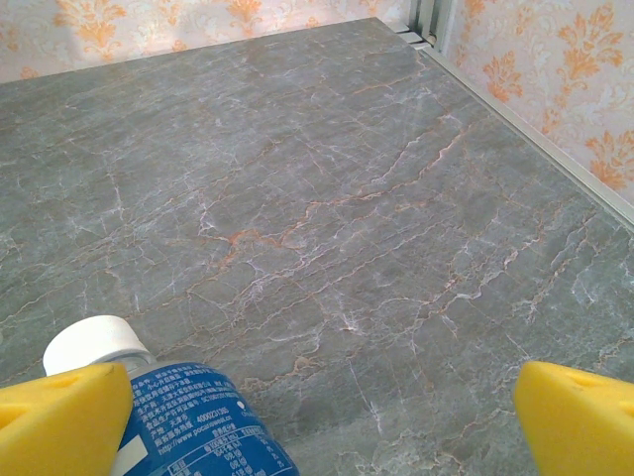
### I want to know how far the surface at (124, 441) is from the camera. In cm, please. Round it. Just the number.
10

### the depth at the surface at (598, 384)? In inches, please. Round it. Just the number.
3

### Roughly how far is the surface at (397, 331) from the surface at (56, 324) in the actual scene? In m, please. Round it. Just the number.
0.16

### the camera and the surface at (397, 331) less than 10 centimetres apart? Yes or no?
no

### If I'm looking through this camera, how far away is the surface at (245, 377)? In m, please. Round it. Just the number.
0.17

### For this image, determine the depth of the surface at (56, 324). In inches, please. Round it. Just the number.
7

